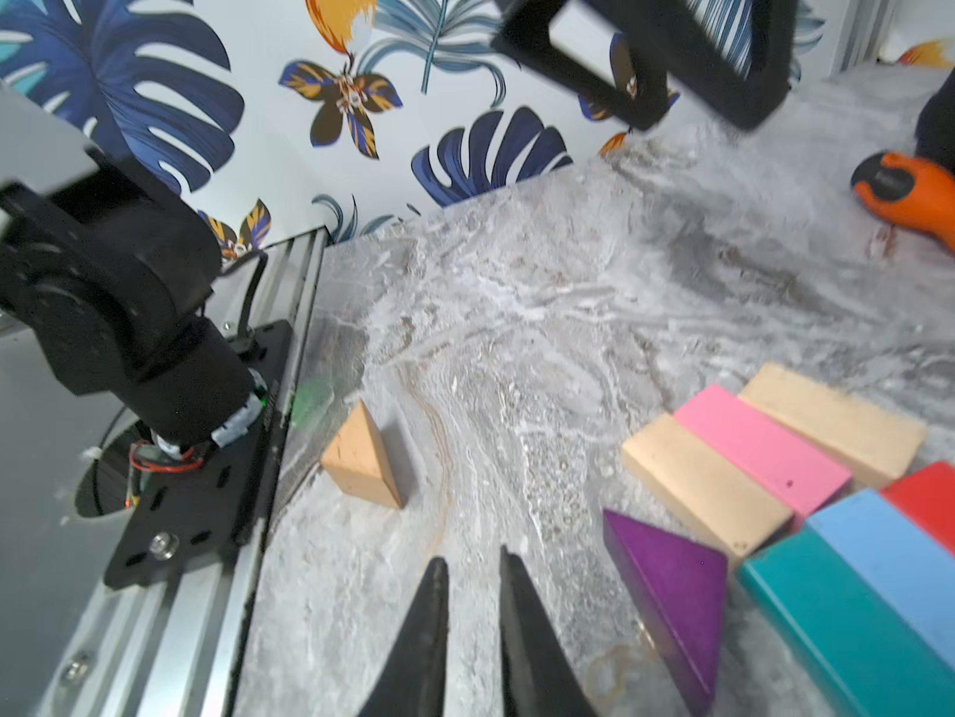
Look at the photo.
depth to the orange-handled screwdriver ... 254 millimetres
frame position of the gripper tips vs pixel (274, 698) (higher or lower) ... higher
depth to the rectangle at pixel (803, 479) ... 157 millimetres
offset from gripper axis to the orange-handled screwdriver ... right 272 millimetres, up 60 millimetres
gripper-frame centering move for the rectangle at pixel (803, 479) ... right 127 millimetres, down 25 millimetres
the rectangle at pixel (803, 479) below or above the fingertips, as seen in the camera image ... above
